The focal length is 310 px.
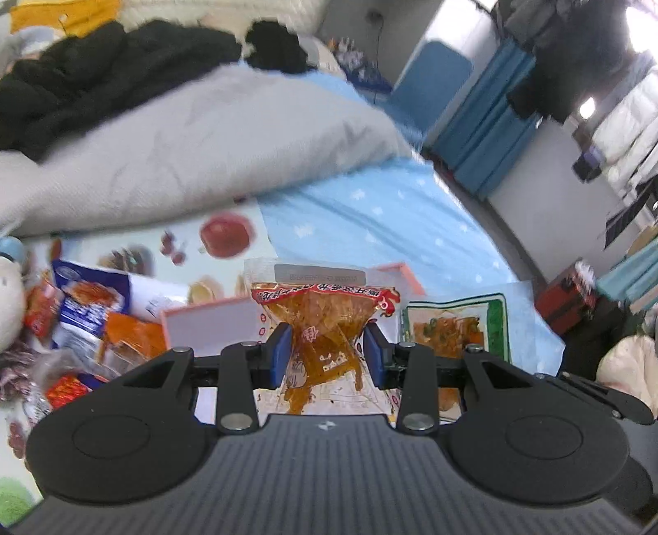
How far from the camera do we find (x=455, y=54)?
50.57 inches

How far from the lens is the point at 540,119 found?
1389 mm

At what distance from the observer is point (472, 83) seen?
6.170 feet

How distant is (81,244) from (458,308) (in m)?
0.529

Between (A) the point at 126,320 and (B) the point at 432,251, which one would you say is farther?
(B) the point at 432,251

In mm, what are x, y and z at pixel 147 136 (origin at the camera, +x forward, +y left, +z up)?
(465, 333, 225)

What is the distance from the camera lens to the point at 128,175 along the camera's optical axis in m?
0.418

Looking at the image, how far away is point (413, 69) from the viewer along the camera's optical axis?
1525mm

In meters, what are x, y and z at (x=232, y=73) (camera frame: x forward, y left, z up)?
(0.632, 0.233, 0.453)

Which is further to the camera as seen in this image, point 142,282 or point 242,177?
point 242,177

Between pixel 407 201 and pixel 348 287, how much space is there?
0.670m

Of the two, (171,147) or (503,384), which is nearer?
(503,384)

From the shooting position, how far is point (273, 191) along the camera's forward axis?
61.1 cm

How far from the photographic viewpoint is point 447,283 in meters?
0.635

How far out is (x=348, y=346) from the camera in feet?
0.466

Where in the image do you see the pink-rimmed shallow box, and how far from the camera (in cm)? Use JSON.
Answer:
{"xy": [206, 325], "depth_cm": 33.7}

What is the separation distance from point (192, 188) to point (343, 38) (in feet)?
5.915

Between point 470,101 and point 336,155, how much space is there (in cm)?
197.6
